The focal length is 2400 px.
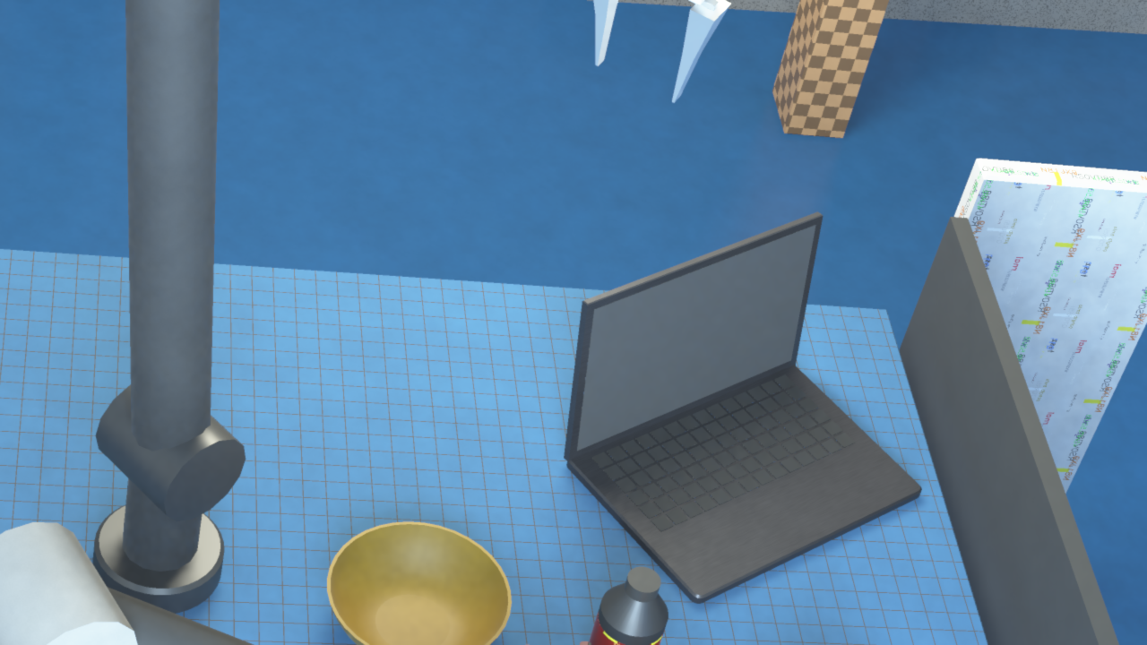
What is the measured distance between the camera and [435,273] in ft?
12.706

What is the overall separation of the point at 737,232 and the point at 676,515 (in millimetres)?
1814

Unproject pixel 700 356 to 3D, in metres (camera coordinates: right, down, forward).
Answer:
(0.127, 0.034, 2.408)

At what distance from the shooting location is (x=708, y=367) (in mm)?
2428

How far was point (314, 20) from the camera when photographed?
432.1 centimetres

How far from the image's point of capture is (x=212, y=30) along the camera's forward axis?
1720 mm

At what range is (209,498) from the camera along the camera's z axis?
2068mm

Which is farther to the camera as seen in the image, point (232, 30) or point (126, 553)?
point (232, 30)

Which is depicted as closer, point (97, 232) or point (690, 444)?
point (690, 444)

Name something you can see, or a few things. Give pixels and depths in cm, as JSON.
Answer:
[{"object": "bottle", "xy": [632, 612], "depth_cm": 209.4}]

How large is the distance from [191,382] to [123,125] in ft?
6.927

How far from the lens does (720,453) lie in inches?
94.62

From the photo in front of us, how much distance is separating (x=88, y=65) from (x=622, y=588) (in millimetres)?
2277

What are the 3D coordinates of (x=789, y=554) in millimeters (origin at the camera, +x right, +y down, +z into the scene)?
(209, 224, 2320)

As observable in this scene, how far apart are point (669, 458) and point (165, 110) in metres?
0.803

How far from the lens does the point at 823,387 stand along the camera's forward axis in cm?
252.7

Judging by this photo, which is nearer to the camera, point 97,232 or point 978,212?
point 978,212

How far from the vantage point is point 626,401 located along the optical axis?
7.769ft
